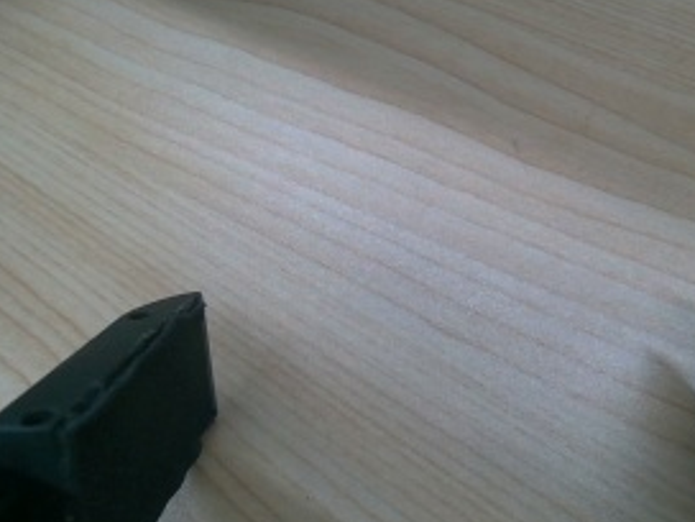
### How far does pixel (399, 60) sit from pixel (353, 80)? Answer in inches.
Around 0.5in.

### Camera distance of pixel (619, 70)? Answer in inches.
Roughly 5.1in.

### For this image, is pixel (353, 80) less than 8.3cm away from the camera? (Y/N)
N

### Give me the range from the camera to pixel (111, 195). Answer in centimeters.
The depth is 12.4cm.

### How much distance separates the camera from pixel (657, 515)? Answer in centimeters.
About 8.3cm from the camera.

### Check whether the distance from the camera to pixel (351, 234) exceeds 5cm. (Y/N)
Y

